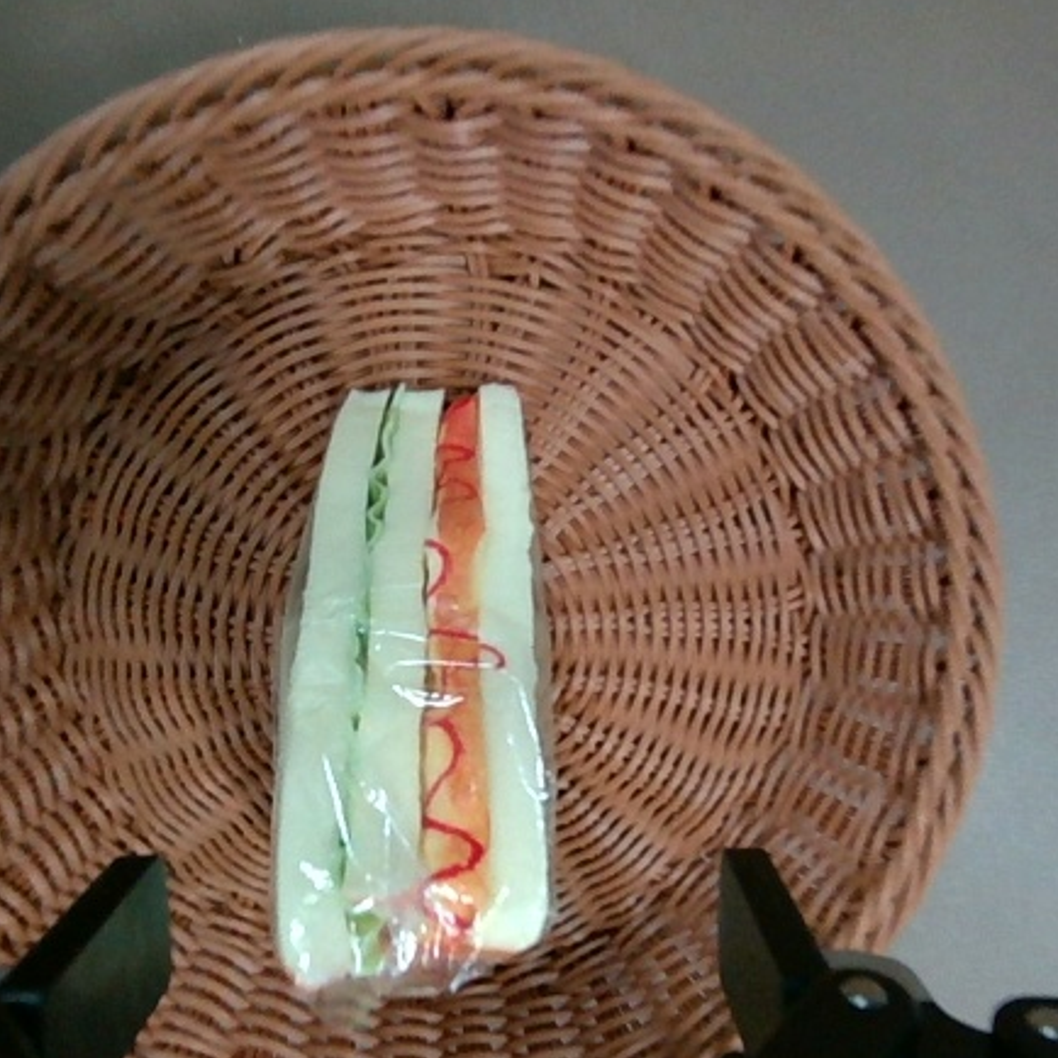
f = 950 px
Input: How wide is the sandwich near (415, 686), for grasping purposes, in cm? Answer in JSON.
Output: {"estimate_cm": 5.3}
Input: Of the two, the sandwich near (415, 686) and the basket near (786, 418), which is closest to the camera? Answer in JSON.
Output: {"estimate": "sandwich"}
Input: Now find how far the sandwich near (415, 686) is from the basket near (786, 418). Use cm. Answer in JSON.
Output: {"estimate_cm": 13.5}
